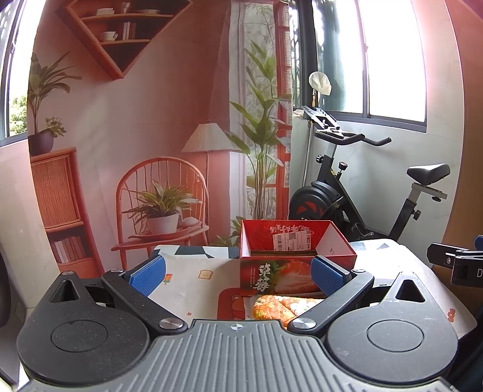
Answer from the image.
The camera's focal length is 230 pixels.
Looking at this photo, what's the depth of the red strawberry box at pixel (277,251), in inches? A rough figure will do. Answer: Maybe 30 in.
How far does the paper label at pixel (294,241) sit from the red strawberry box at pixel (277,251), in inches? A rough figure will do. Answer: Somewhere around 3 in.
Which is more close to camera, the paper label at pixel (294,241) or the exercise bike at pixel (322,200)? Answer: The paper label is closer.
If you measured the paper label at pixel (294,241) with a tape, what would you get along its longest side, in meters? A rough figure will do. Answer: It's 0.13 m long.
